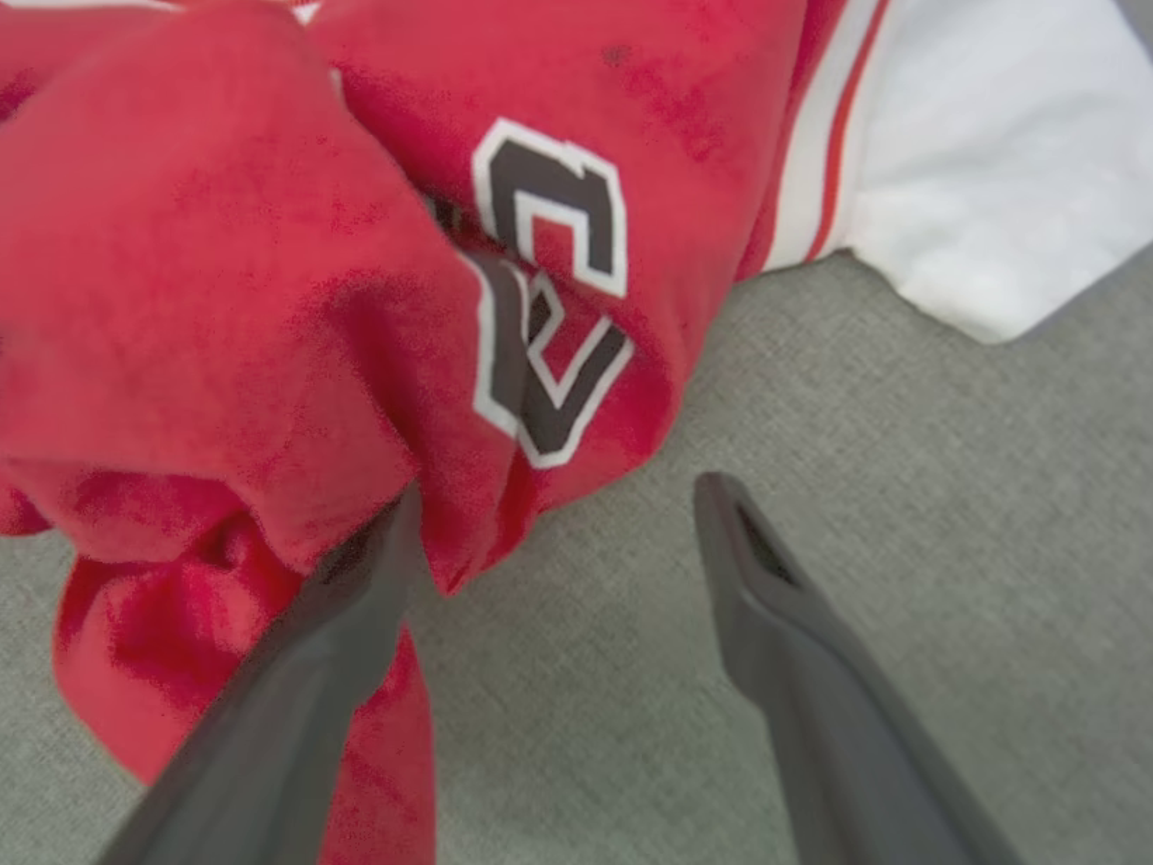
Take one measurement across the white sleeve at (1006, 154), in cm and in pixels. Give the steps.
Real span ≈ 6.9 cm
Edge pixels: (900, 6), (1095, 279)
Span in pixels = √((1095 − 900)² + (279 − 6)²) = 335 px
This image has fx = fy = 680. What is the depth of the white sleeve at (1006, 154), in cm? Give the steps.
Distance = focal length × real span ÷ span in pixels = 680 × 6.9 ÷ 335 = 14.0 cm
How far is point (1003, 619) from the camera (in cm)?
14.7
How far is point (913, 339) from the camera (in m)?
0.15
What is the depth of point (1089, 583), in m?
0.15
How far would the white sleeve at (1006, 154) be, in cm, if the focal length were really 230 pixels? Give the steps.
Distance = focal length × real span ÷ span in pixels = 230 × 6.9 ÷ 335 = 4.7 cm
